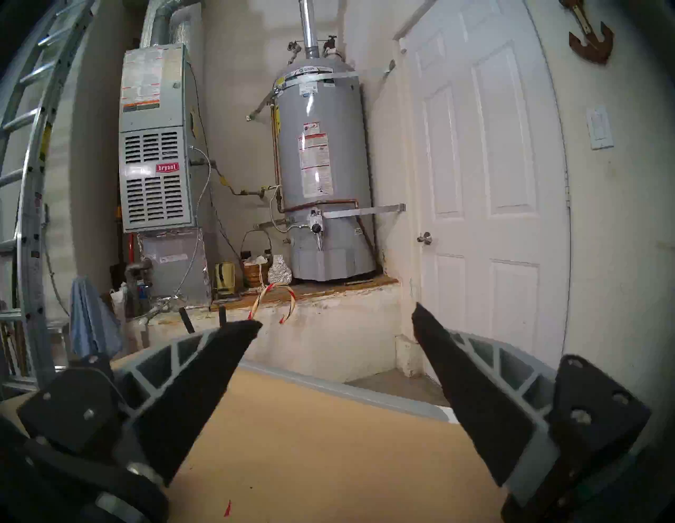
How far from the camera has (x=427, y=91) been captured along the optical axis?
121.0cm

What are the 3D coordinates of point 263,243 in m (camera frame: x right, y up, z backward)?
(-0.527, 0.089, -1.916)

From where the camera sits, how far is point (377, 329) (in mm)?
1601

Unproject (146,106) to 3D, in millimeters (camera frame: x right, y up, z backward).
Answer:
(-958, 760, -1126)

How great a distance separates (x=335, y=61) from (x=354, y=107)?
32.6cm

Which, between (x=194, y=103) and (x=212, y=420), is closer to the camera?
(x=212, y=420)

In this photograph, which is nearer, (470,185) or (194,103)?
(470,185)

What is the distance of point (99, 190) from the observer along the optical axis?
1.29 m

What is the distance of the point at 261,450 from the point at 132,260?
164.5cm

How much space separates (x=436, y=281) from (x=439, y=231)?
27.3 cm

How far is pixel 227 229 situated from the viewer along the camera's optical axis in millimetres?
1921

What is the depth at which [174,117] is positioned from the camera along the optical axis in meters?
1.18

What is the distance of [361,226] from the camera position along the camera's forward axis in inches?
64.98

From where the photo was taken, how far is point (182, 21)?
48.55 inches

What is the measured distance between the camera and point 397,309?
162.9 cm

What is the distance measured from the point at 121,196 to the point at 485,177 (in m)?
1.68

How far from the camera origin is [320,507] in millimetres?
164

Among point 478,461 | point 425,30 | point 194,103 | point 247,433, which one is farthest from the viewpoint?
point 194,103

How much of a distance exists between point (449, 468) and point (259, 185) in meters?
2.06

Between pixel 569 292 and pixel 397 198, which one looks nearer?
pixel 569 292

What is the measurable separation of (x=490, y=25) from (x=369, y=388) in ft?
6.16

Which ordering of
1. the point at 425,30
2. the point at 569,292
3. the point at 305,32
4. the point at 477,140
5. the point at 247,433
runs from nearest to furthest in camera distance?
the point at 247,433
the point at 569,292
the point at 477,140
the point at 425,30
the point at 305,32

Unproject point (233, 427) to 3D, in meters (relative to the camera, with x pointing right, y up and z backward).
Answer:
(-0.111, -0.190, -0.257)
